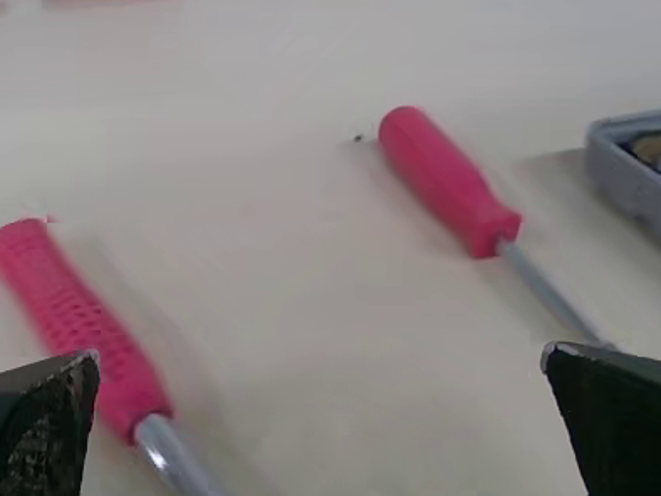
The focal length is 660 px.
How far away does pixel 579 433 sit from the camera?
9.5 cm

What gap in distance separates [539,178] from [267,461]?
0.525 ft

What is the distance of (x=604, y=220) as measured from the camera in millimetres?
239

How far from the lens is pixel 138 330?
0.183 m

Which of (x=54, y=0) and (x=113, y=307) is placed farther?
(x=54, y=0)

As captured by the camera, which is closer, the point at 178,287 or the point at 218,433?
the point at 218,433

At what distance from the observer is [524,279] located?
0.211 metres

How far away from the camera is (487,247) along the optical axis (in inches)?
8.69

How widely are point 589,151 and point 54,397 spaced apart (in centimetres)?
23.3

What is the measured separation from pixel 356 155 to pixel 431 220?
0.049 m

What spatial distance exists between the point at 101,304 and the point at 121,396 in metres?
0.034

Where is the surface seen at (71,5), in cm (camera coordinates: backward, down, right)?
(-42.5, -15.7, -16.7)

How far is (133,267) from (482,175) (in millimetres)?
124

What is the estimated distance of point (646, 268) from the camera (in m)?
0.218

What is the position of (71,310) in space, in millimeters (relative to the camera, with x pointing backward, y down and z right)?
(-174, 17, -70)

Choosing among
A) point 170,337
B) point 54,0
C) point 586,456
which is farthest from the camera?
point 54,0

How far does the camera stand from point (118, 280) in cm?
20.0

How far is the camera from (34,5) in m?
0.423

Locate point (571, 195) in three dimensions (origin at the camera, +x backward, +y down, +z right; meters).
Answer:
(-0.251, -0.019, 0.087)

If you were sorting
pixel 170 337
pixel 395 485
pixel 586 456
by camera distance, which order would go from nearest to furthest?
pixel 586 456 < pixel 395 485 < pixel 170 337

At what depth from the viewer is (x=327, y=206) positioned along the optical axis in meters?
0.237

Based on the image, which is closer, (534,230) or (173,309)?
(173,309)

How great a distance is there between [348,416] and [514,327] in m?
0.060
